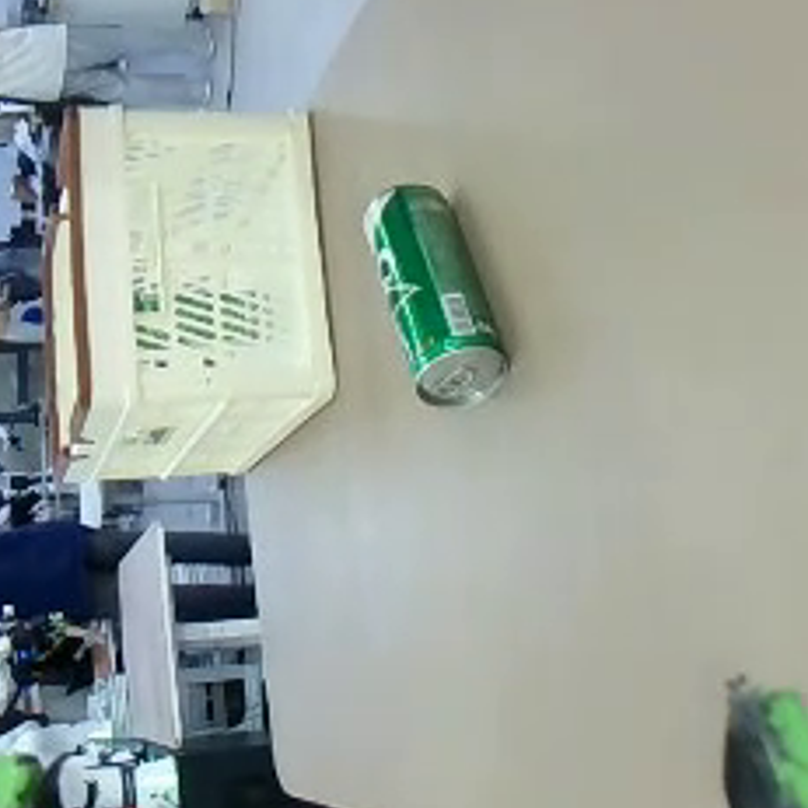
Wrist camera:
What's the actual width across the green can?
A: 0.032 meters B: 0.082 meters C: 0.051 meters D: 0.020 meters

C

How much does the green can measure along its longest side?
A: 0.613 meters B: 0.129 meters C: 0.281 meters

B

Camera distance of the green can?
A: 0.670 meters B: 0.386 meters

A

